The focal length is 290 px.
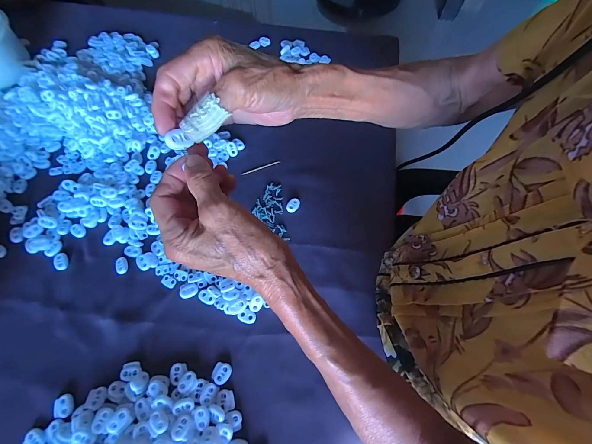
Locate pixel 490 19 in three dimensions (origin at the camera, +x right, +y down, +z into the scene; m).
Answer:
(1.263, -1.320, 1.910)

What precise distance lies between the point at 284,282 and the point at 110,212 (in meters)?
0.328

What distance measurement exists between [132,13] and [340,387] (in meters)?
0.734

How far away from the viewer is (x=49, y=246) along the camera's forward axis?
15.16 inches

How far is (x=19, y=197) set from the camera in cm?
41.9

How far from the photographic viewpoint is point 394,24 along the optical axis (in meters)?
1.962

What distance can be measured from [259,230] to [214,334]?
0.672 ft

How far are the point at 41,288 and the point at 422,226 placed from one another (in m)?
0.464

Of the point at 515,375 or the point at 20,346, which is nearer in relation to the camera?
the point at 515,375

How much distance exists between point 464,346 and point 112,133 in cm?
52.0

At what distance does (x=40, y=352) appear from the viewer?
0.333 m

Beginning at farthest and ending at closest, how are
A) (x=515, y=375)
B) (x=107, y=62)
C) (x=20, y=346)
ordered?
(x=107, y=62) → (x=20, y=346) → (x=515, y=375)

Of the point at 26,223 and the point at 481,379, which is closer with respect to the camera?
the point at 481,379

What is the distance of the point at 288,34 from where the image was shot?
1.873 ft

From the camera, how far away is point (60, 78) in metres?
0.470

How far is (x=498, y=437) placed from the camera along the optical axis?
0.546 feet

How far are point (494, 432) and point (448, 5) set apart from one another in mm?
1698

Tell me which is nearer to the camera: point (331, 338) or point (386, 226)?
point (331, 338)

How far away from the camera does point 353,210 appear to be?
1.429ft

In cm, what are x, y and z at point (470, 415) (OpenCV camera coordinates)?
(11.4, 12.6, 19.1)

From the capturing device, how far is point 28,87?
0.458 metres

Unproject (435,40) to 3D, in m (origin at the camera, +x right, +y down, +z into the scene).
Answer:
(0.941, -1.227, 1.984)

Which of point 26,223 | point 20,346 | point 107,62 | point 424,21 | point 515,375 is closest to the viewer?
point 515,375
